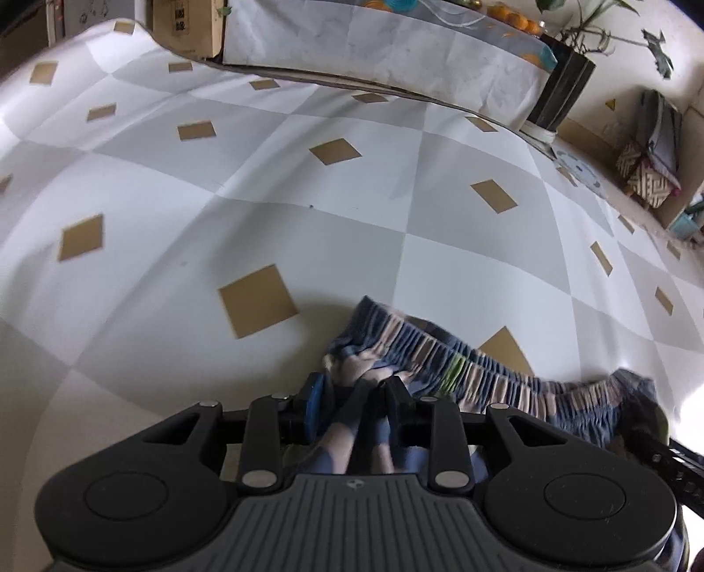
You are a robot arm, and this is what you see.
[request] At what distance from the camera does the spot at pixel (x=373, y=261) appear in m? A rough figure will do. Reply in plain English.
[reply] Seen from the camera, the spot at pixel (x=373, y=261) lies at a depth of 0.24 m.
[request] Which one's further back, the spot at pixel (x=306, y=147) or the waistband near (x=445, y=357)? Reply in plain English.
[reply] Of the two, the spot at pixel (x=306, y=147) and the waistband near (x=445, y=357), the farther is the spot at pixel (x=306, y=147).
[request] Range to the spot at pixel (x=299, y=236) in m? A rough figure will do. Reply in plain English.
[reply] The spot at pixel (x=299, y=236) lies at roughly 0.24 m from the camera.
[request] Tell me how far into the scene the spot at pixel (x=215, y=368) sits, measured from the camera. Measure in m. A rough figure will do. Reply in plain English.
[reply] From the look of it, the spot at pixel (x=215, y=368) is 0.17 m from the camera.
[request] Need to know how much deeper the spot at pixel (x=503, y=82) is than the spot at pixel (x=279, y=297). Measure in m. A rough figure will do. Reply in plain English.
[reply] Compared with the spot at pixel (x=279, y=297), the spot at pixel (x=503, y=82) is farther from the lens by 0.72 m.
[request] dist the spot at pixel (x=279, y=297) to the waistband near (x=445, y=357) in m? A rough figure will do. Reply in plain English.
[reply] distance from the spot at pixel (x=279, y=297) to the waistband near (x=445, y=357) is roughly 0.11 m
